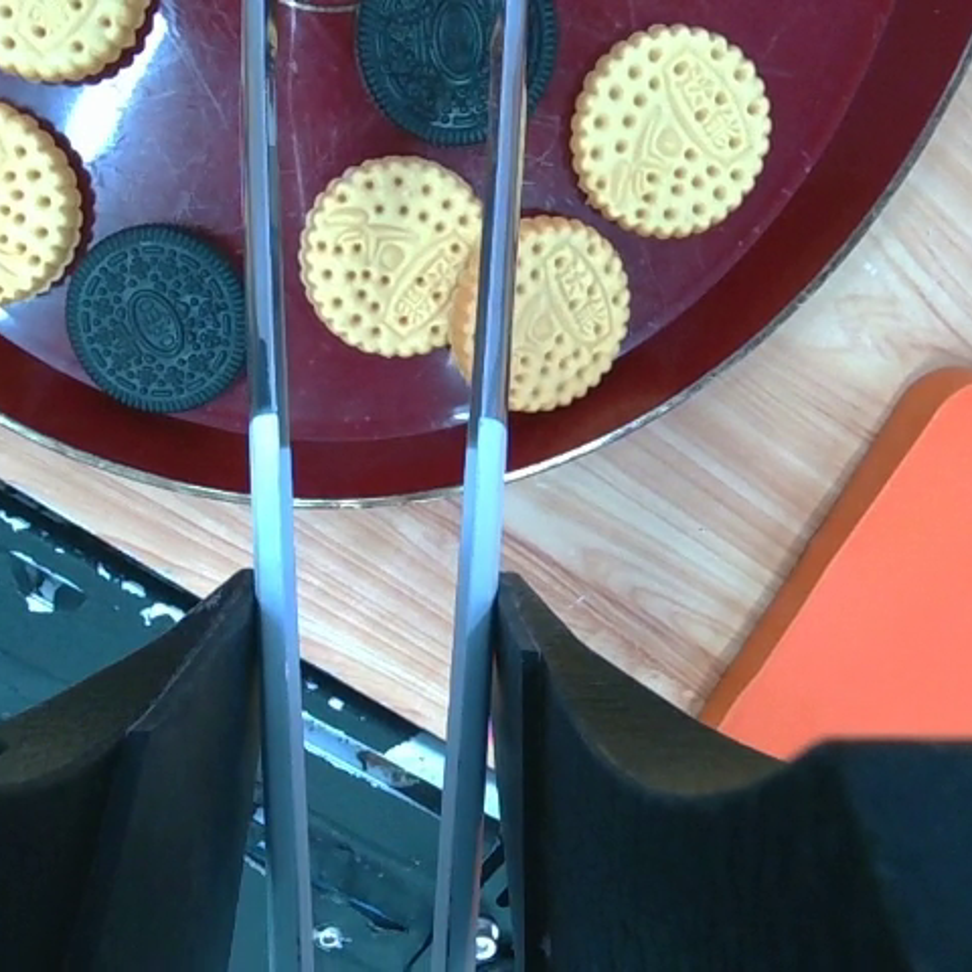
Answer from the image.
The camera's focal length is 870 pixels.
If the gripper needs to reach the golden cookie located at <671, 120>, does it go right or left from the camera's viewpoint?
right
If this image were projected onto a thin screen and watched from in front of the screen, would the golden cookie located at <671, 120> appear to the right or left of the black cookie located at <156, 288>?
right
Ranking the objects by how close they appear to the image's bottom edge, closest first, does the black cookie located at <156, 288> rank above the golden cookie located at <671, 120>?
yes
